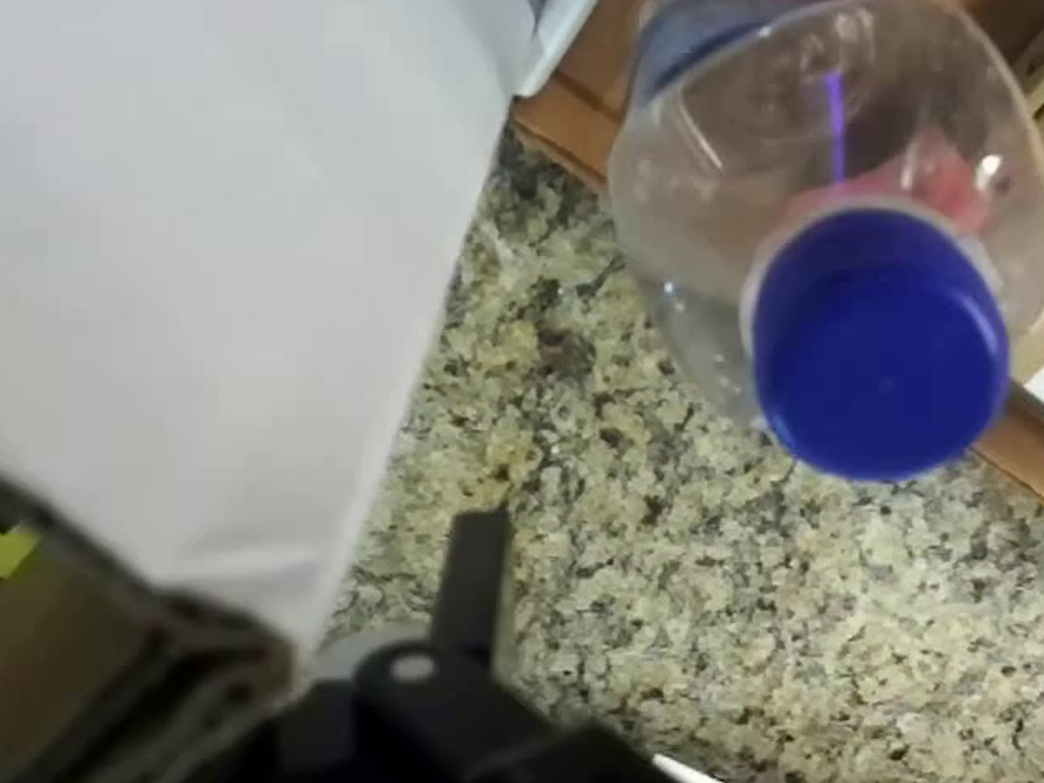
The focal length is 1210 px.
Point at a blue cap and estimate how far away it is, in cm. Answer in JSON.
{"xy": [877, 327], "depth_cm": 13.6}
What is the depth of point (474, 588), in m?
0.134
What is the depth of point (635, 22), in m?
0.282
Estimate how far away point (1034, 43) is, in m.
0.276
